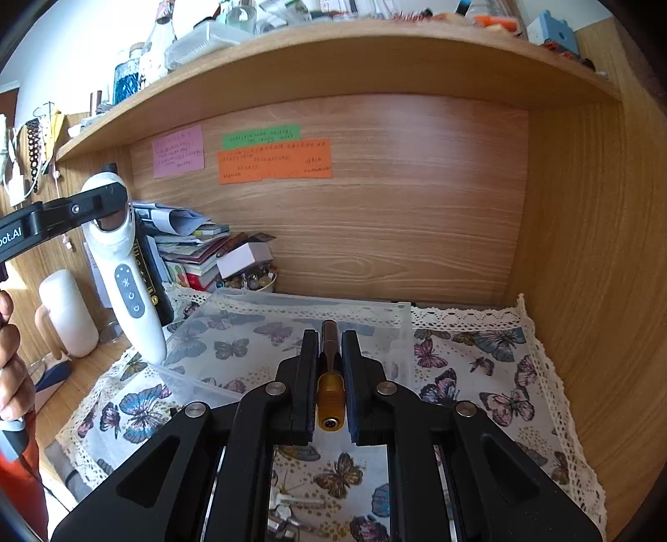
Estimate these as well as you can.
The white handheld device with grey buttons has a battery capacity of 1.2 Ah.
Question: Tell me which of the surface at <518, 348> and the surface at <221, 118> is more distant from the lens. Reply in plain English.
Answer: The surface at <221, 118> lies farther out.

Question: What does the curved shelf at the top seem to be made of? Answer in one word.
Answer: Wood

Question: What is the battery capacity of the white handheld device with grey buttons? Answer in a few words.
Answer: 1.2 Ah

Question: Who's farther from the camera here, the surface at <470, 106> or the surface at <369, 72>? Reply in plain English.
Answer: The surface at <470, 106>, by depth.

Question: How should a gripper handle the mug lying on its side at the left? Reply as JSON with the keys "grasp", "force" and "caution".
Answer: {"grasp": "hold it by the handle or around the body", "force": "gentle but firm", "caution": "it may roll or break if dropped"}

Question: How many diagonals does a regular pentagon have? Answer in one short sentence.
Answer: A regular pentagon has five diagonals.

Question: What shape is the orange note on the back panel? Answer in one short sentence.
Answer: The orange note is a long, horizontal rectangle.

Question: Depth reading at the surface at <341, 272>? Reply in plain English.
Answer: 446 millimetres or so.

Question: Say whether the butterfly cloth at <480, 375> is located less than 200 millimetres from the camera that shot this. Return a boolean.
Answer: False

